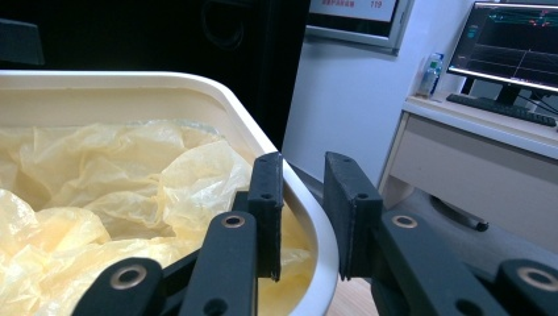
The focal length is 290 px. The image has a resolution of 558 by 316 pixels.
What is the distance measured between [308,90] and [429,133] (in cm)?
73.4

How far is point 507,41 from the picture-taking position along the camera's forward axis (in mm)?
1348

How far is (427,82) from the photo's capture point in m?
1.335

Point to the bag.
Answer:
[119, 191]

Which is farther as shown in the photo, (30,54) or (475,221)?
(475,221)

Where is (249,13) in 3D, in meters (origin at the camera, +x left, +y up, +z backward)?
(0.149, 0.742, -1.468)

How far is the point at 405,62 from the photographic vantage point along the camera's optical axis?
1306 millimetres

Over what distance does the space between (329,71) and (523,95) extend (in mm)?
1001

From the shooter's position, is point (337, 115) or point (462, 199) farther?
point (337, 115)

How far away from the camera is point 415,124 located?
1.359 metres

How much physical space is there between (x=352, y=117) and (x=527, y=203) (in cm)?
83.4

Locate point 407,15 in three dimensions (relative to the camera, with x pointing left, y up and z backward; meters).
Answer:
(-0.566, 0.626, -1.246)

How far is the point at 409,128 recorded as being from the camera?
1381 mm

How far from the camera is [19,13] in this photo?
0.937 m

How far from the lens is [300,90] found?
1790 millimetres

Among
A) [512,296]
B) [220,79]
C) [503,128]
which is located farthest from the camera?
[220,79]

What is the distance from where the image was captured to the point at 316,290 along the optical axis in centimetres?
8.1
